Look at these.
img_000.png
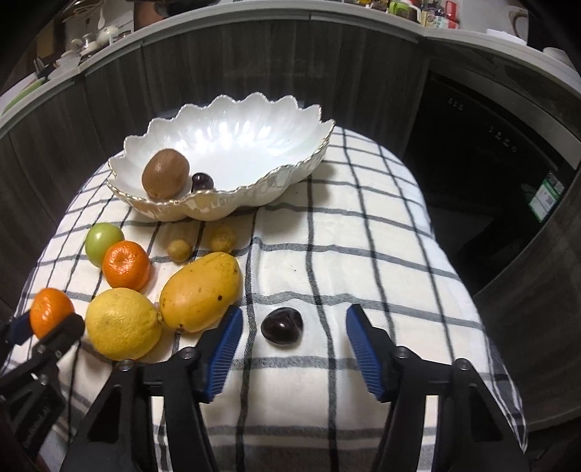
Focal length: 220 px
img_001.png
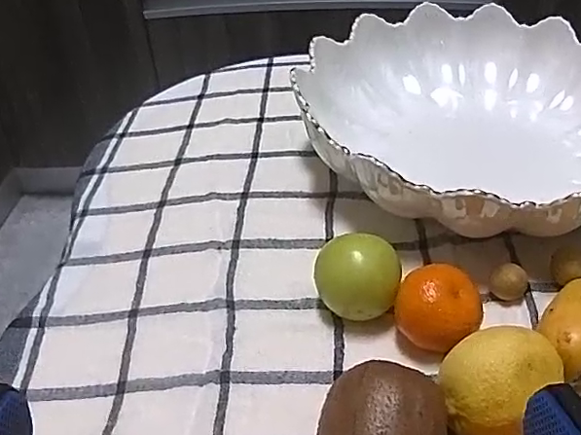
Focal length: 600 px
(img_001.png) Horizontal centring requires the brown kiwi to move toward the left.
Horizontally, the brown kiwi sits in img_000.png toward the left.
